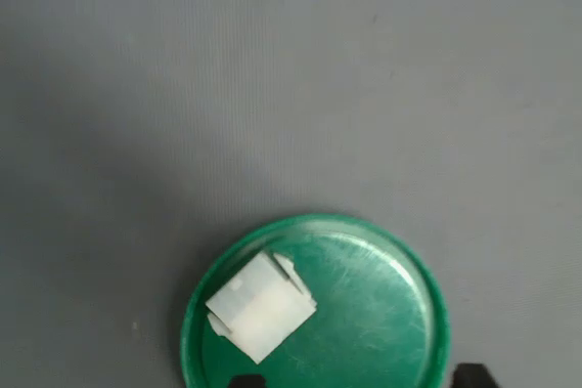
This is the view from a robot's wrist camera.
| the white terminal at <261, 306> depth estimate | 7.4 inches |
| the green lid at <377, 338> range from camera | 8.0 inches |
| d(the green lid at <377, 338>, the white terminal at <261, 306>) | 1.7 inches |
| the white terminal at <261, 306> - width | 1.1 inches |
